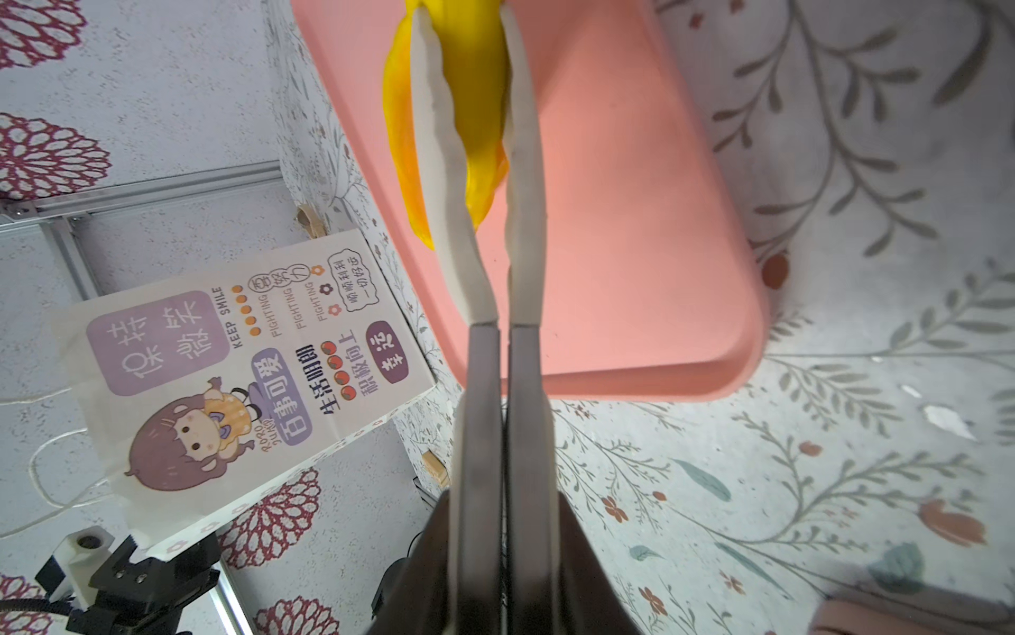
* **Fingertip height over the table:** 9.9 cm
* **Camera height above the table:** 12.8 cm
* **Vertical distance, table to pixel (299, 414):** 13.9 cm
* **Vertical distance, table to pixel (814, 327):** 0.0 cm
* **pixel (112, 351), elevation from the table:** 24.3 cm
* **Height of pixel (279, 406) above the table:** 15.1 cm
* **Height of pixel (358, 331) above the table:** 5.4 cm
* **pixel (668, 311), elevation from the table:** 0.0 cm
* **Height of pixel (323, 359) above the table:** 9.9 cm
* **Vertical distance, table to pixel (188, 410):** 21.4 cm
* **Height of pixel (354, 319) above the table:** 5.2 cm
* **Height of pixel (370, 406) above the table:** 7.7 cm
